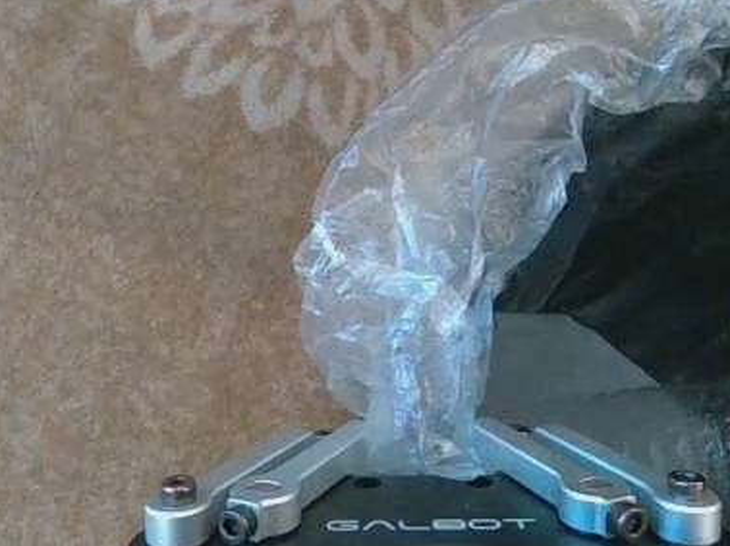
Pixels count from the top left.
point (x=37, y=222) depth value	46 centimetres
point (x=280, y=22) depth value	53 centimetres
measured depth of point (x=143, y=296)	46 centimetres
